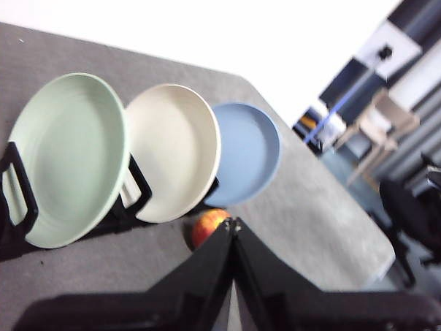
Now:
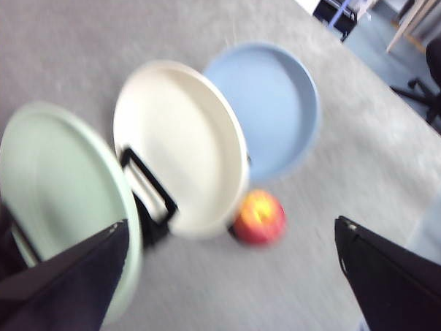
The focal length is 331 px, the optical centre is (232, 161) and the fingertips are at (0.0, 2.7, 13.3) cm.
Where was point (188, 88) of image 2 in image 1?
[184, 105]
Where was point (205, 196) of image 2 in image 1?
[175, 191]
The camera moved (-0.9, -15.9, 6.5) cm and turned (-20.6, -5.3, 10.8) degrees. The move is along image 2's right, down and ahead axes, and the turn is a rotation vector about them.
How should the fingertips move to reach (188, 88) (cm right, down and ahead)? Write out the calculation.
Same point in image 1: (184, 105)
Lens distortion: small
Corrected for the turn = (184, 105) rotated by (20.6, 5.3, -10.8) degrees = (188, -20)
Parallax in y = -20 - 88 = -108 px
Pixels from centre = -20 - 161 = -181 px
Depth = (focal length * move down - pixels from centre * move ahead) / parallax = (331 * (-15.9) - (-181) * 6.5) / (-108) = (-5262.9 - (-1176.5)) / (-108) = -4086.4 / (-108) = 37.8 cm
Right of the camera = (x - centre x) * depth / focal length = (188 - 232) * 37.8 / 331 = -5.0 cm
Down from the camera = (y - centre y) * depth / focal length = (88 - 161) * 37.8 / 331 = -8.3 cm
Offset = (right, down, depth) - fingertips = (-5.0, -8.3, 37.8) - (0.0, 2.7, 13.3) = (-5.0, -11.0, 24.5) cm
Between the fingers? no
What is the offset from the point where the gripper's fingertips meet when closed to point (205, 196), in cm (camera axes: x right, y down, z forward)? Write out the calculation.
Same point in image 1: (175, 191)
Lens distortion: small
Corrected for the turn = (175, 191) rotated by (20.6, 5.3, -10.8) degrees = (200, 78)
Parallax in y = 78 - 196 = -118 px
Pixels from centre = 78 - 161 = -83 px
Depth = (focal length * move down - pixels from centre * move ahead) / parallax = (331 * (-15.9) - (-83) * 6.5) / (-118) = (-5262.9 - (-539.5)) / (-118) = -4723.4 / (-118) = 40.0 cm
Right of the camera = (x - centre x) * depth / focal length = (205 - 232) * 40.0 / 331 = -3.3 cm
Down from the camera = (y - centre y) * depth / focal length = (196 - 161) * 40.0 / 331 = 4.2 cm
Offset = (right, down, depth) - fingertips = (-3.3, 4.2, 40.0) - (0.0, 2.7, 13.3) = (-3.3, 1.5, 26.7) cm
Between the fingers? no
